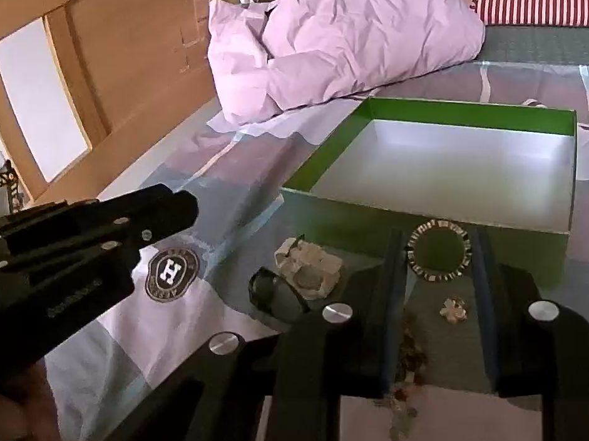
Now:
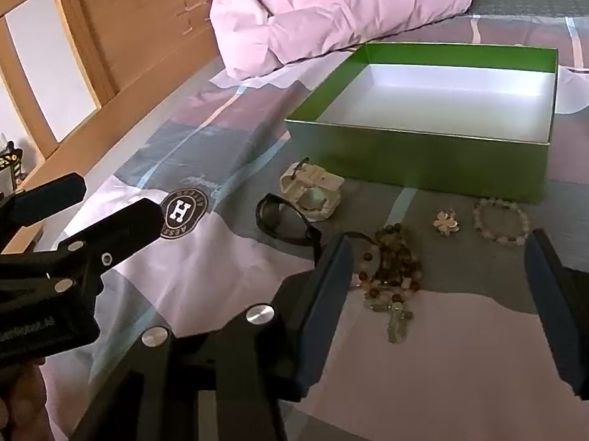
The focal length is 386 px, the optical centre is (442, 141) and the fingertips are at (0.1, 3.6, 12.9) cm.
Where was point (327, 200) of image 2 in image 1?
[324, 279]
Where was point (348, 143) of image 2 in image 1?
[348, 215]
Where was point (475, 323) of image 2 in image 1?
[483, 423]
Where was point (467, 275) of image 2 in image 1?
[475, 370]
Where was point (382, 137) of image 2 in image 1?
[384, 213]
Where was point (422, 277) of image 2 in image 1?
[426, 370]
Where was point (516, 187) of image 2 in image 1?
[530, 269]
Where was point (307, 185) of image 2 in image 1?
[302, 264]
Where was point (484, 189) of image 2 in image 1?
[495, 272]
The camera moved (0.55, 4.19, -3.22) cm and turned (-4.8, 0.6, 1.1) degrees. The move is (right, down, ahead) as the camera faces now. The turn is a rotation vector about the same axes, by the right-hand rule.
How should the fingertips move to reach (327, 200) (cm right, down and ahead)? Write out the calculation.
Match in image 1: (324, 279)
Lens distortion: too large to triangulate
Depth by eye: about 35.5 cm
Right of the camera: about -11.0 cm
Down from the camera: about 5.7 cm
Offset = (right, down, depth) - fingertips = (-11.0, 5.7, 35.5) - (0.1, 3.6, 12.9) = (-11.1, 2.1, 22.6) cm
Between the fingers? no
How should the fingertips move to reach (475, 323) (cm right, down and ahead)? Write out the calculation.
Match in image 1: (483, 423)
Lens distortion: too large to triangulate
Depth by eye: about 26.6 cm
Right of the camera: about 2.5 cm
Down from the camera: about 13.7 cm
Offset = (right, down, depth) - fingertips = (2.5, 13.7, 26.6) - (0.1, 3.6, 12.9) = (2.4, 10.1, 13.7) cm
Between the fingers? no
